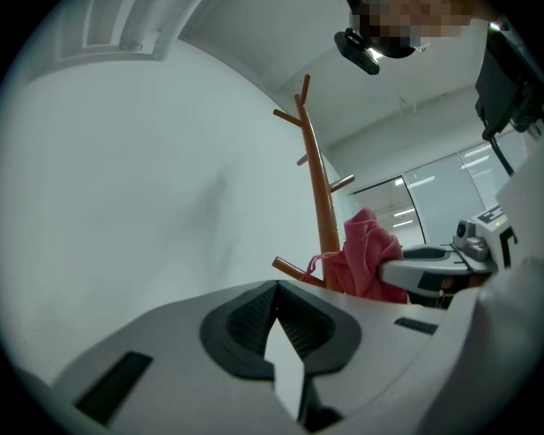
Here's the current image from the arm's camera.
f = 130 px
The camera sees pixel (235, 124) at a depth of 54.0 cm.
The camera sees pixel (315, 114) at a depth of 172.5 cm.
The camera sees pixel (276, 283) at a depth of 10.0 cm.
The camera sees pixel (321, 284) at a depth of 17.1 cm.
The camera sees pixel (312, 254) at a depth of 68.3 cm.
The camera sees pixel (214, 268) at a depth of 33.0 cm.
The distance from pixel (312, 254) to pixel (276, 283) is 63.9 cm.
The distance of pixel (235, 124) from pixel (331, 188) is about 56.8 cm.
